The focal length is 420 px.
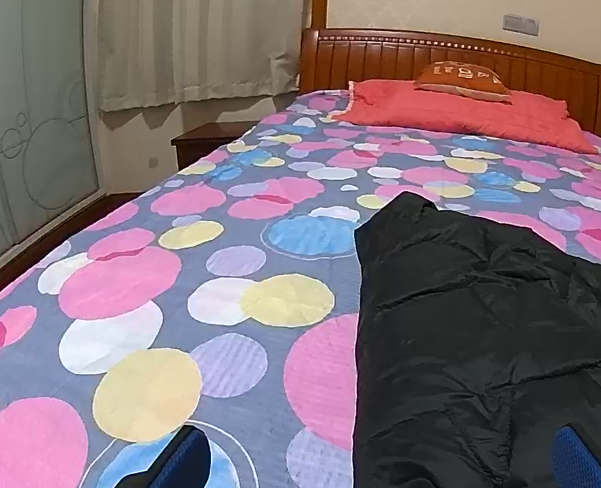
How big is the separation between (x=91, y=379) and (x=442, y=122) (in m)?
1.31

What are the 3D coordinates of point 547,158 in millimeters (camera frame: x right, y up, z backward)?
(706, 281, -1064)

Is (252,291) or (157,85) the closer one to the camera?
(252,291)

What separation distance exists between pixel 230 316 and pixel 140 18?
6.785 feet

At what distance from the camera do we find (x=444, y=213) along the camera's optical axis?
373 mm

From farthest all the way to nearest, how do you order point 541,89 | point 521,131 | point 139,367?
point 541,89 → point 521,131 → point 139,367

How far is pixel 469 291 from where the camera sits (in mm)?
280

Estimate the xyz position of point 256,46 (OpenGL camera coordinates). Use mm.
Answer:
(-244, 950, -1853)

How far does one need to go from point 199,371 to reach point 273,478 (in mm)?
126

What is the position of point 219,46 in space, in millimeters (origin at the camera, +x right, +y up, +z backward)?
(-429, 970, -1871)

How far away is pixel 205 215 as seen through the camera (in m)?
0.67

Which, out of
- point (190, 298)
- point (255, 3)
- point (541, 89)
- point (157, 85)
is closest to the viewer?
point (190, 298)

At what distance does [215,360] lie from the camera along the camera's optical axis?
356 millimetres

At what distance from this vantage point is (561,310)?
0.25 m

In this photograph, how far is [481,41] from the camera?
1.59 meters

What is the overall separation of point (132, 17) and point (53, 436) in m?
2.23

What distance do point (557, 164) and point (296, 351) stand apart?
1.01m

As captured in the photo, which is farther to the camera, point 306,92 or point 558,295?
point 306,92

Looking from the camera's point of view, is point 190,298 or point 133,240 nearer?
point 190,298

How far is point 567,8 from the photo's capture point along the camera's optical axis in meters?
1.42

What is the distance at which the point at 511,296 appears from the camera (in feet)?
0.87

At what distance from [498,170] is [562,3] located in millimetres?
1306

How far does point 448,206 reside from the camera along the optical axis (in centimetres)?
68.1
